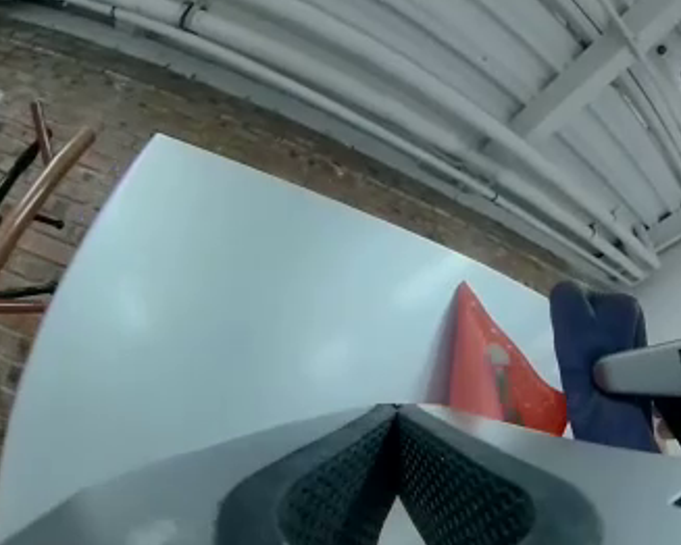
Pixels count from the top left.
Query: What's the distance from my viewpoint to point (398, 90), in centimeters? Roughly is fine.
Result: 133 centimeters
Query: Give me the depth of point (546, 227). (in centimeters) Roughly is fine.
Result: 161 centimeters
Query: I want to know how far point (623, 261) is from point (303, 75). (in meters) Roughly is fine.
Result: 2.41 meters
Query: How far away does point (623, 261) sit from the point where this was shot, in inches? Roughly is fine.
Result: 69 inches
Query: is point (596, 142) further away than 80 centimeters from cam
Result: yes
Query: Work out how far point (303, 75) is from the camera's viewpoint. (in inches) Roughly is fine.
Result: 41 inches
